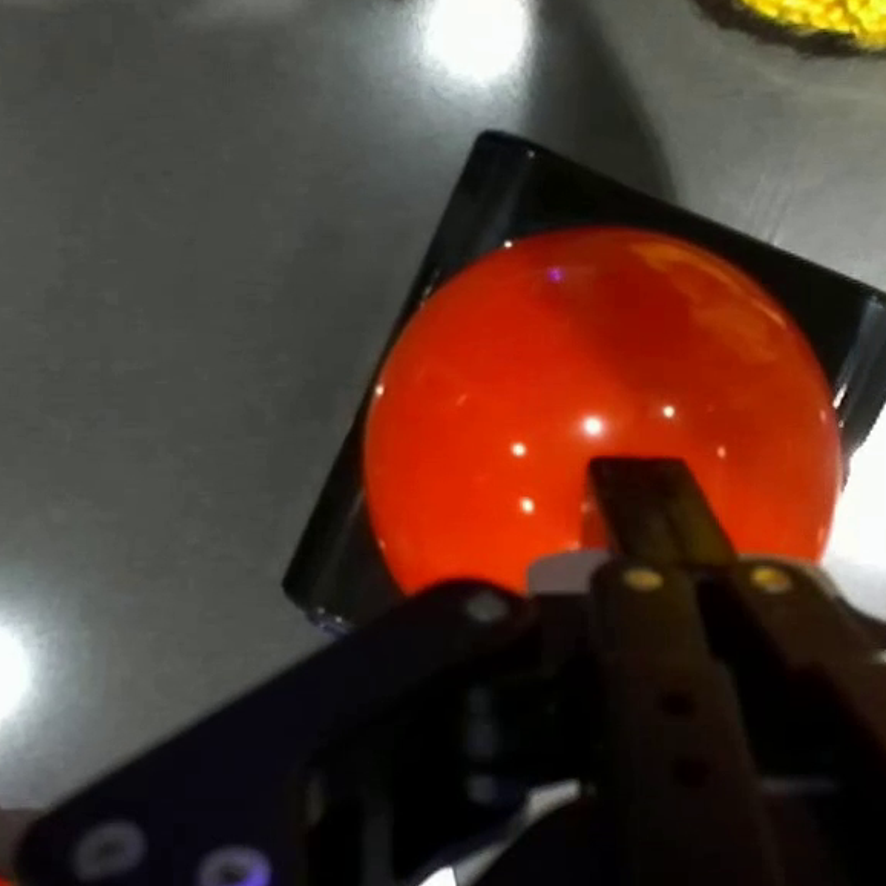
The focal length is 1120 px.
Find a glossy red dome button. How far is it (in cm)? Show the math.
Location: (603, 347)
Edges: (365, 428), (824, 380)
Apparent span = √((824 − 365)² + (428 − 380)²) = 462 px
Physical span ≈ 8.4 cm
Depth = focal length × physical span / apparent span = 1120 × 8.4 / 462 = 20.4 cm
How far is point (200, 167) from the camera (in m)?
0.308
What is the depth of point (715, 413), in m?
0.188
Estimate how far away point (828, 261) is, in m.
0.292
